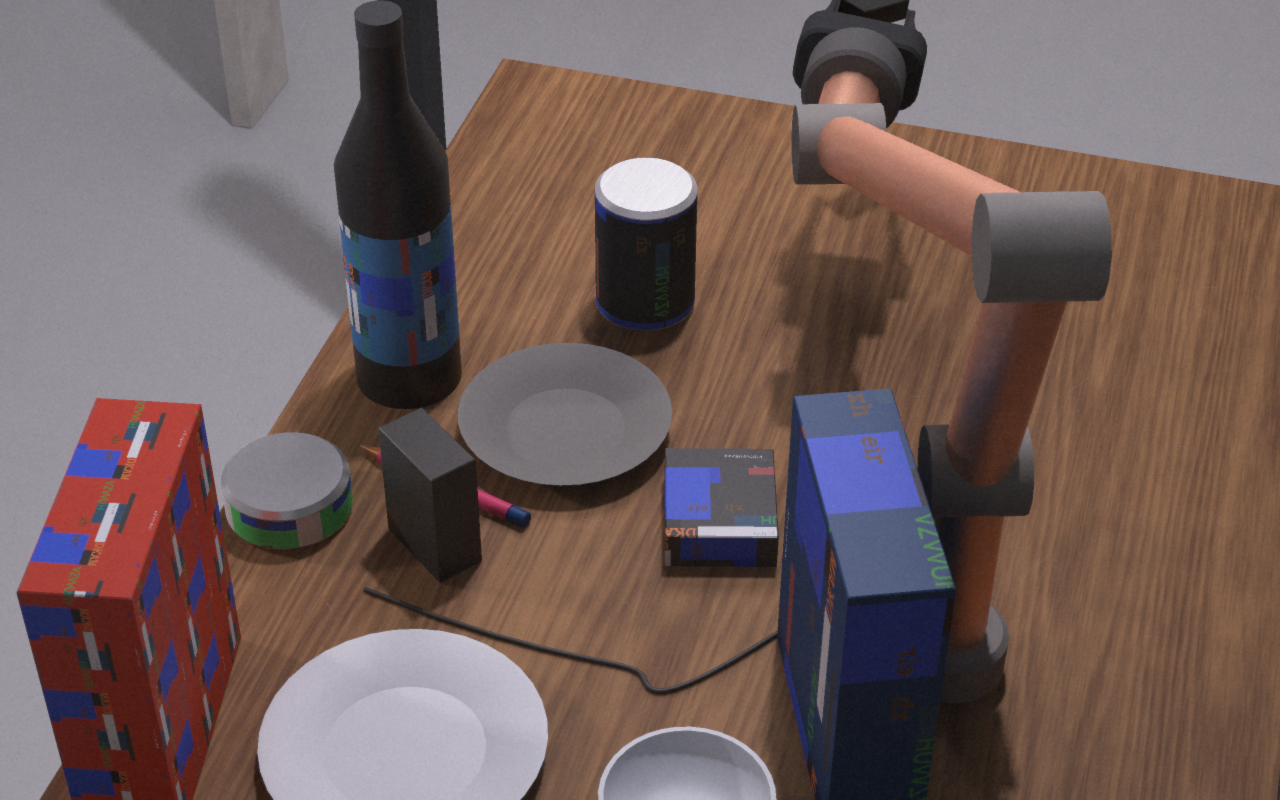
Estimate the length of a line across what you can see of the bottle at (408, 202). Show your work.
Actual size ~ 7.4 cm
Edges: (338, 209), (450, 199)
Size in the image = sqrt((450 - 338)**2 + (209 - 199)**2) = 112 px
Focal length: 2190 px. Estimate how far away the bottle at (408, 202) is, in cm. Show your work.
Distance = focal length * actual size / size in the image = 2190 * 7.4 / 112 = 144.7 cm
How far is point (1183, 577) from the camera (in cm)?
143.1
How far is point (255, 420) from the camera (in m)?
2.903
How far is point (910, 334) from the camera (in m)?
1.618
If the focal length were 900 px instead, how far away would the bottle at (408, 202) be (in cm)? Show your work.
Distance = focal length * actual size / size in the image = 900 * 7.4 / 112 = 59.5 cm
